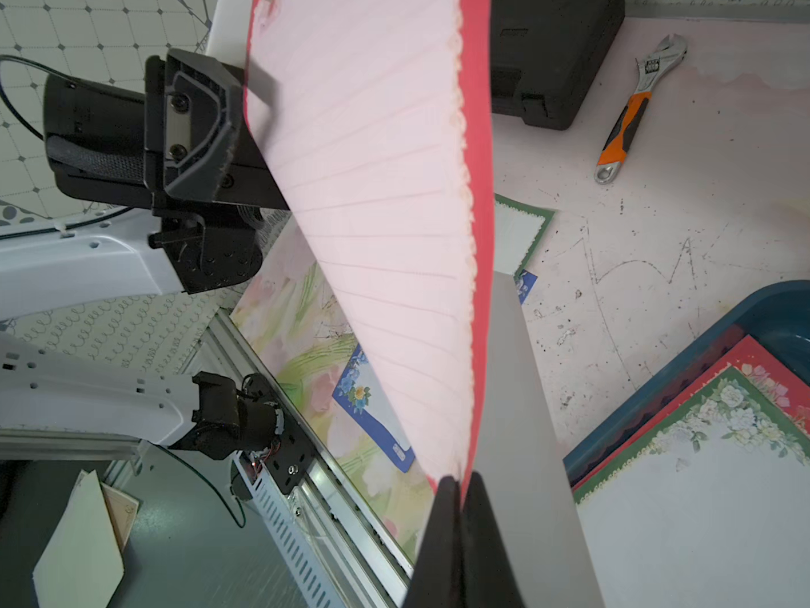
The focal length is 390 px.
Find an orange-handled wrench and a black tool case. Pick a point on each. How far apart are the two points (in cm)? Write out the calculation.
Orange-handled wrench: at (659, 62), depth ~ 47.5 cm
Black tool case: at (557, 22), depth ~ 50.7 cm
Offset in the image plane ~ 13.6 cm
Depth offset = 50.7 - 47.5 = 3.2 cm
Total distance = sqrt(offset in the image plane**2 + depth offset**2) = sqrt(13.6**2 + 3.2**2) = 14.0 cm
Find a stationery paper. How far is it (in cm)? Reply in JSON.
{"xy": [370, 22], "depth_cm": 8.4}
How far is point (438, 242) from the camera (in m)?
0.079
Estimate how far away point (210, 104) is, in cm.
18.3
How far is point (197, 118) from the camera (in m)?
0.184
